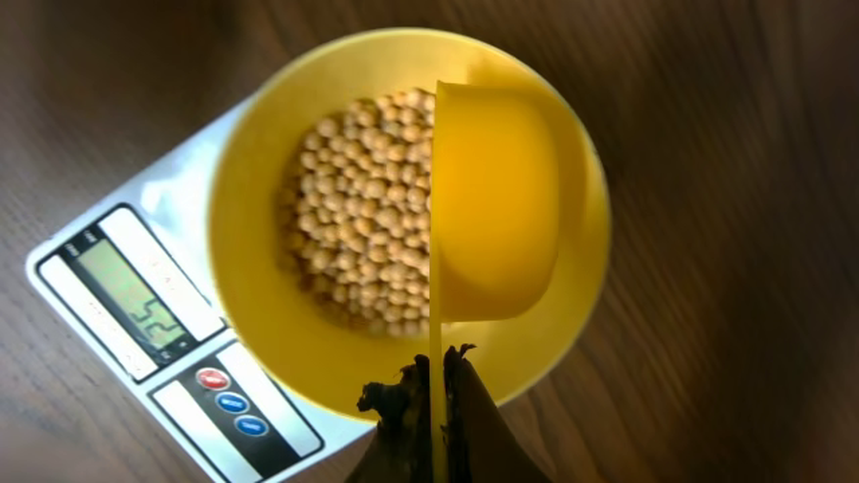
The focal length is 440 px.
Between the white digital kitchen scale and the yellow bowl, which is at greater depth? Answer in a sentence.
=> Comparing the yellow bowl and the white digital kitchen scale, the more distant object is the white digital kitchen scale.
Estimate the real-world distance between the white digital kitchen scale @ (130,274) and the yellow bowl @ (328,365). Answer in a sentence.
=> distance from the white digital kitchen scale @ (130,274) to the yellow bowl @ (328,365) is roughly 0.102 m
